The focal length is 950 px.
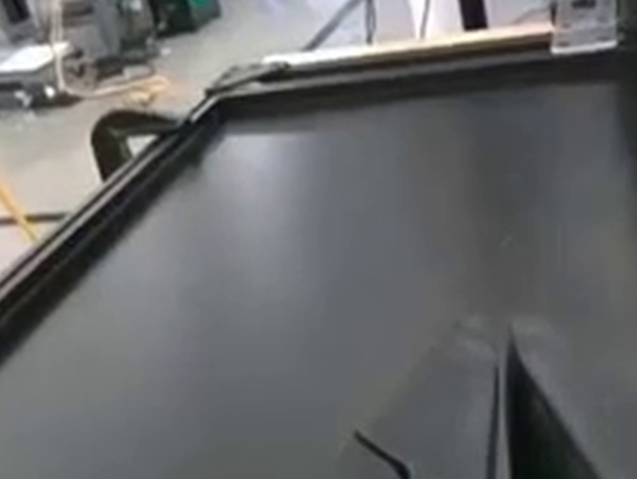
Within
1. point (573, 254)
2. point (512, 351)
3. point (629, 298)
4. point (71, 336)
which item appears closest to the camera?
point (512, 351)

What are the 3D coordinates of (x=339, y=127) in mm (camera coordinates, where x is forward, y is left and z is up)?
(744, -18, 88)

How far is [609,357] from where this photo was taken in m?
0.402

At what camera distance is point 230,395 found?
446mm

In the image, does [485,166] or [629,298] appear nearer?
[629,298]

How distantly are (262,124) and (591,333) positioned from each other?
0.430 metres

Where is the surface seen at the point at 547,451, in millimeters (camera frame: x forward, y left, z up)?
(85, -21, -19)

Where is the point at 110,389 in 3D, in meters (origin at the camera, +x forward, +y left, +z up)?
(0.474, 0.099, -0.072)

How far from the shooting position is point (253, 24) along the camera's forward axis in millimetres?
5143

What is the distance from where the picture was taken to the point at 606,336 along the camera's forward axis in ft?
1.365

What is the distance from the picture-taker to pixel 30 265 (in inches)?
23.19

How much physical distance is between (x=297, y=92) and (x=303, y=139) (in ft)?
0.334

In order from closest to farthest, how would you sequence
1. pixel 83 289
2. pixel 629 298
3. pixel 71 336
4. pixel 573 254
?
1. pixel 629 298
2. pixel 573 254
3. pixel 71 336
4. pixel 83 289

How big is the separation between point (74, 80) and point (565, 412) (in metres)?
5.202

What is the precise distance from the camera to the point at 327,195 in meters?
0.627

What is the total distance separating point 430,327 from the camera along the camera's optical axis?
0.457m

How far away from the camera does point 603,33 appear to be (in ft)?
2.452

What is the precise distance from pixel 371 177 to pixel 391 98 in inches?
6.63

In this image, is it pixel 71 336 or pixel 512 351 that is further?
pixel 71 336

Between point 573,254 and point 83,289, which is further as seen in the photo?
point 83,289

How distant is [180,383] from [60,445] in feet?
0.195

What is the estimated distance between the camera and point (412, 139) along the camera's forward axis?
0.683 meters

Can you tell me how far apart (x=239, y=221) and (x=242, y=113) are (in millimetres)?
231
